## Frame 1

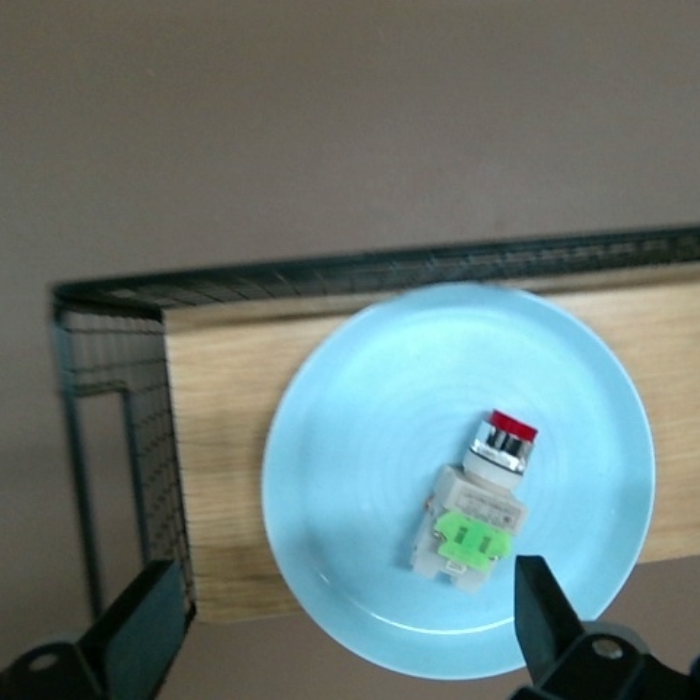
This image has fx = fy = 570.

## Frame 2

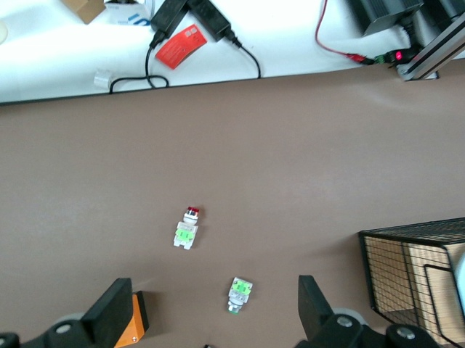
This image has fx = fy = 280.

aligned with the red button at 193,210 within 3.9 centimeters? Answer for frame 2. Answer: No
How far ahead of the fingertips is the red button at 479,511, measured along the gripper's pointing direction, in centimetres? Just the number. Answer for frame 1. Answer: 8.2
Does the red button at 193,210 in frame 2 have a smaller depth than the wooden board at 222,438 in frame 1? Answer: No
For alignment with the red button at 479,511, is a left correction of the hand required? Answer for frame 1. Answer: No
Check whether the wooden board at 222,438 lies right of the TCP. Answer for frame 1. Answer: No
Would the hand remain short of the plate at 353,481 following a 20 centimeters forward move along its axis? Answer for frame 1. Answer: No
